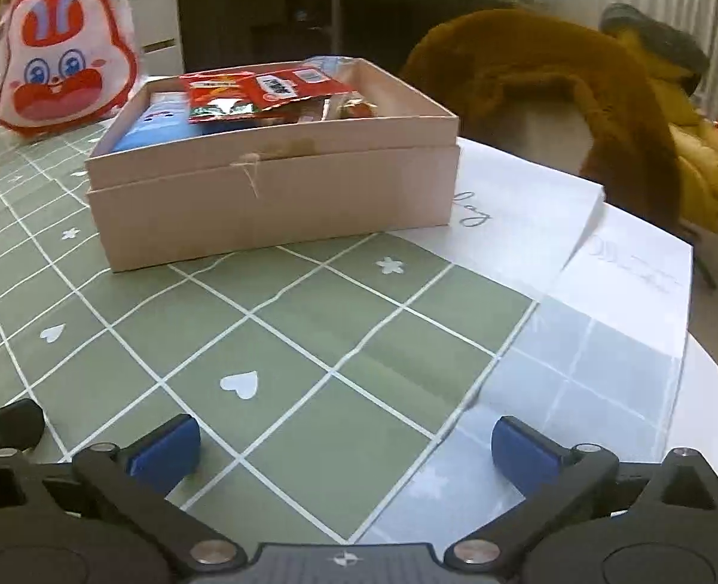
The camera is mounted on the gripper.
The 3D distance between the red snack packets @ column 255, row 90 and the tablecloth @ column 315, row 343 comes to 18.2 centimetres.
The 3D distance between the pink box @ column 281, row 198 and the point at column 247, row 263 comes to 3.8 centimetres.
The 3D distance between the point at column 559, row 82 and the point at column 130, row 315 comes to 58.5 centimetres.
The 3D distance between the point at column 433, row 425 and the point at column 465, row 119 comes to 60.2 centimetres.
